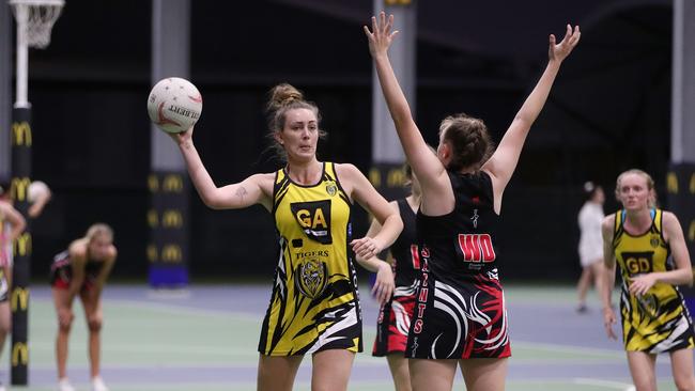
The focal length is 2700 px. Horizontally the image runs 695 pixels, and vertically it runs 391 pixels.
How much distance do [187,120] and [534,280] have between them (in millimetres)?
48074

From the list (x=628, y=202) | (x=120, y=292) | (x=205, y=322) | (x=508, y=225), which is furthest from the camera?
(x=508, y=225)

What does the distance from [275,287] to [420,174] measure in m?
1.91

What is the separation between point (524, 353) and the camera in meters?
31.4

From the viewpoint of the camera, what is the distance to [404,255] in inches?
697

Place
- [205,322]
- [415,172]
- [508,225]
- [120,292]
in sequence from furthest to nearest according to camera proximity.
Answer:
[508,225]
[120,292]
[205,322]
[415,172]

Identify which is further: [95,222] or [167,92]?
[95,222]

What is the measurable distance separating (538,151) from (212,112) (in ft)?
27.9

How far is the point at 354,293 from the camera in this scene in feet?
46.7

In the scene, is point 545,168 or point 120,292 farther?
point 545,168

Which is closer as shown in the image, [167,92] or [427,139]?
[167,92]

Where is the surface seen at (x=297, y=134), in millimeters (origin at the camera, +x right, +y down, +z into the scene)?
(-259, -320, 14062)

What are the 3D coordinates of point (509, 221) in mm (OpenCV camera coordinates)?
(3885, 628, 64750)

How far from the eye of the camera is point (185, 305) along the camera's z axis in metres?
46.6

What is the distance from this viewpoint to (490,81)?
67937 mm

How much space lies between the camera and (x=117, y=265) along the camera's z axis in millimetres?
68812

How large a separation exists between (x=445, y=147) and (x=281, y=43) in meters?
55.7

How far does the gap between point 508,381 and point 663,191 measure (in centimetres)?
3816

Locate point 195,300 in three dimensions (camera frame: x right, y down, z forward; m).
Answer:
(-2.75, 1.90, 48.75)

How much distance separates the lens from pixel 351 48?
68.7m

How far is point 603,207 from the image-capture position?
6134 cm

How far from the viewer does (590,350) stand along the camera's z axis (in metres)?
31.8

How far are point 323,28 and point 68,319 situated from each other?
45.0 meters
